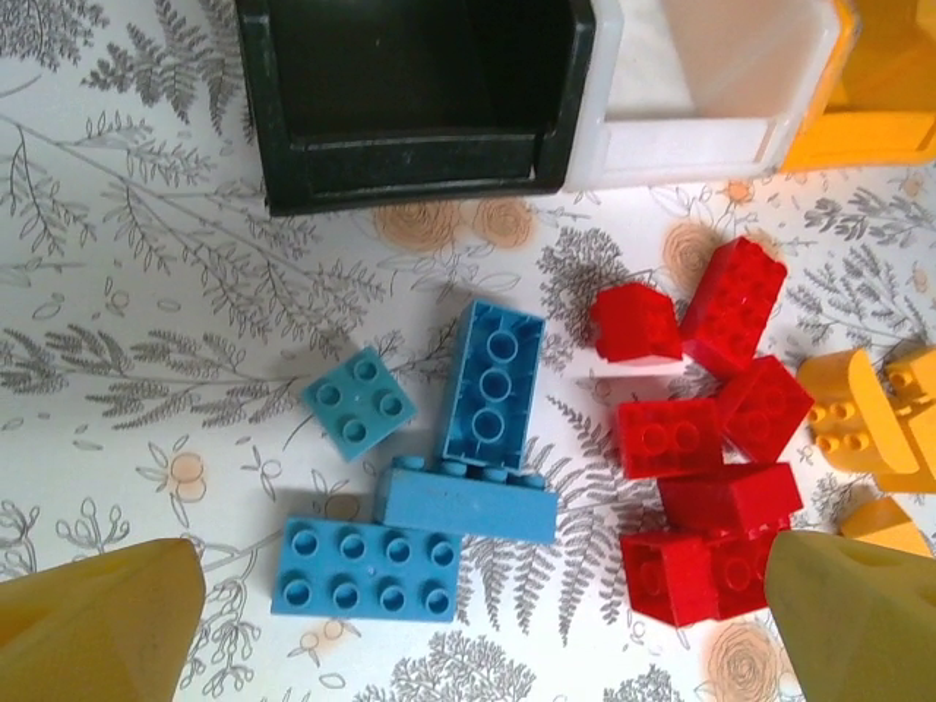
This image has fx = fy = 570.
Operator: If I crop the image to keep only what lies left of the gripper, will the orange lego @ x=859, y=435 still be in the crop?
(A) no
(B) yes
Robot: (A)
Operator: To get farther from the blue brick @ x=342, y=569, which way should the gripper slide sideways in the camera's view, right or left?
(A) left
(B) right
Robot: (B)
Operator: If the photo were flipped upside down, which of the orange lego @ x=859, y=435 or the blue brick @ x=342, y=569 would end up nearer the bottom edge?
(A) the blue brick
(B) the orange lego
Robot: (B)
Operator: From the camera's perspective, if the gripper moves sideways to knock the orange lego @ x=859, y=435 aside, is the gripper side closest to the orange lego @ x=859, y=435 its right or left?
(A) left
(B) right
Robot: (B)
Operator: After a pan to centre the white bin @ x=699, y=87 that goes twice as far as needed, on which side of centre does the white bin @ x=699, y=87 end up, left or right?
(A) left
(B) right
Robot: (A)
